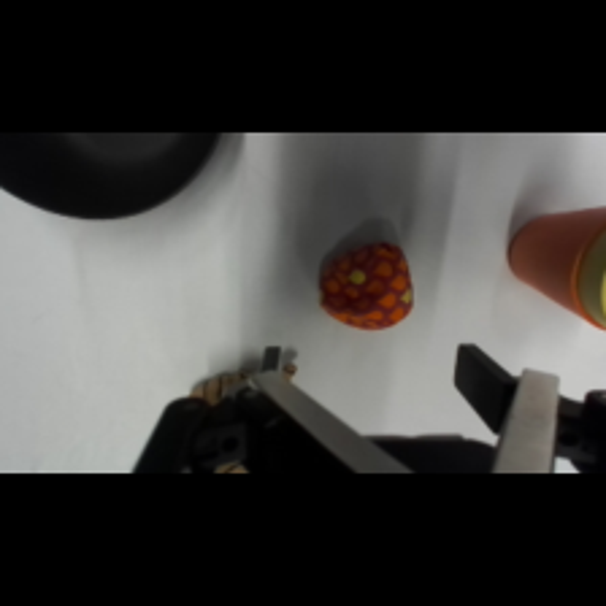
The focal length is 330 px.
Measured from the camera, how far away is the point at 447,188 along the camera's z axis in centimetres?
25.9

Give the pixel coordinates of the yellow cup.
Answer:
(561, 261)

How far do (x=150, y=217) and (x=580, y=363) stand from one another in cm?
40.3

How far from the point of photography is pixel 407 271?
243 millimetres

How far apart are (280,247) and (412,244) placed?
0.110m

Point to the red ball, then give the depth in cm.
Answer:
(366,285), 23.7 cm

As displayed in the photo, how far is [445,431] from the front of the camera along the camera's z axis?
0.324m

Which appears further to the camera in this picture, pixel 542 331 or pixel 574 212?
pixel 542 331

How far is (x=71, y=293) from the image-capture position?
278mm

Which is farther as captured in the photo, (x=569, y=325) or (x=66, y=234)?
(x=569, y=325)

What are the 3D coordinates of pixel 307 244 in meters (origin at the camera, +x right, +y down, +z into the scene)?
(0.002, -0.052, 0.270)

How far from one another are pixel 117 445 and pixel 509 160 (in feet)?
1.412

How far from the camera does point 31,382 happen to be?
0.301m

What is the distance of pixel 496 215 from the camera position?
266mm

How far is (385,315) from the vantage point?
9.38 inches

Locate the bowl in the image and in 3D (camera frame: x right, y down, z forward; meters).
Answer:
(101, 174), at (-0.149, -0.098, 0.241)

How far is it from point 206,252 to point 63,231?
0.376ft

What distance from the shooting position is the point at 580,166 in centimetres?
25.7

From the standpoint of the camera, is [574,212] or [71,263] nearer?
[574,212]

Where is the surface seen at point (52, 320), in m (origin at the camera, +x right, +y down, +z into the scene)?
(-0.218, 0.012, 0.284)
